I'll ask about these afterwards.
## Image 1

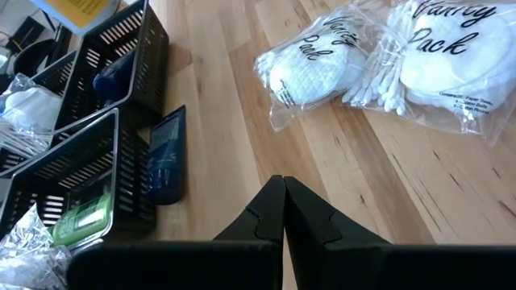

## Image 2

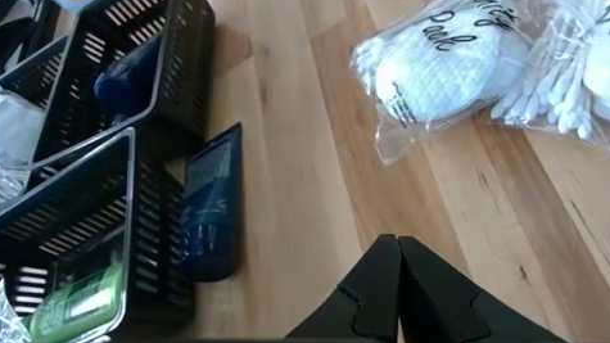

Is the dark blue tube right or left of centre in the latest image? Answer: left
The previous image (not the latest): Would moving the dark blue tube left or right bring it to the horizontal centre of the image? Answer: right
